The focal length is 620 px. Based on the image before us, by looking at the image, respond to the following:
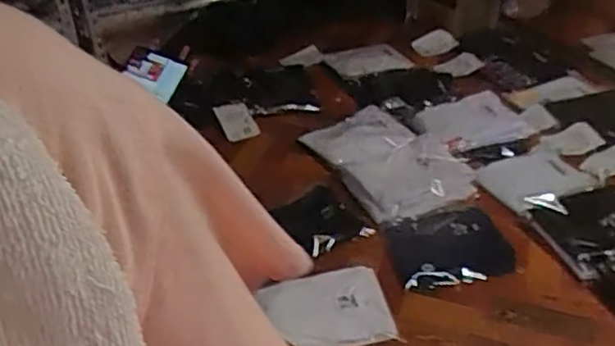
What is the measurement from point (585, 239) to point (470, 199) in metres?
0.31

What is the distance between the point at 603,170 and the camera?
6.030 feet

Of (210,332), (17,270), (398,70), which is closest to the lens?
(17,270)

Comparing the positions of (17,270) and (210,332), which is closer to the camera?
(17,270)

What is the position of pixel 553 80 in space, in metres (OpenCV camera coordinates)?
(0.928, -0.349, 2.358)

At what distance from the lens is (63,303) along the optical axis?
0.16 metres

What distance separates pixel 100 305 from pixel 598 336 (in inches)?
53.73

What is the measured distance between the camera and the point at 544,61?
248.9cm

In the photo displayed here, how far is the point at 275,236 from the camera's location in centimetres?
31.2

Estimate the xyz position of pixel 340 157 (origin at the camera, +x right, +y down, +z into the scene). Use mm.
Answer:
(96, -46, 1799)

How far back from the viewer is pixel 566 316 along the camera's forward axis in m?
1.36

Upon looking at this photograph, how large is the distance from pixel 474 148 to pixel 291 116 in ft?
2.18

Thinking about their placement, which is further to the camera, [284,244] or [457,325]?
[457,325]

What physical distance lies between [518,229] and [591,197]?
8.75 inches

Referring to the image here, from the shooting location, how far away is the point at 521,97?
2281mm

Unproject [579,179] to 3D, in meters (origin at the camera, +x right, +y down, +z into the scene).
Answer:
(0.743, 0.017, 1.706)

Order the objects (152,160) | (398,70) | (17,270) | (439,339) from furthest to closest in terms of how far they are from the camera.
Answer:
(398,70), (439,339), (152,160), (17,270)

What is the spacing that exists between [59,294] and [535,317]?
4.470 ft

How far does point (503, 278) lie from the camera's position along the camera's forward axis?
1.46 m

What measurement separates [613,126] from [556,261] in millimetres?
837

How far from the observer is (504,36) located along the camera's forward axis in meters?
2.67

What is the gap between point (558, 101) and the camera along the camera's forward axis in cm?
225.6

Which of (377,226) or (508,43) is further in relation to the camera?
(508,43)
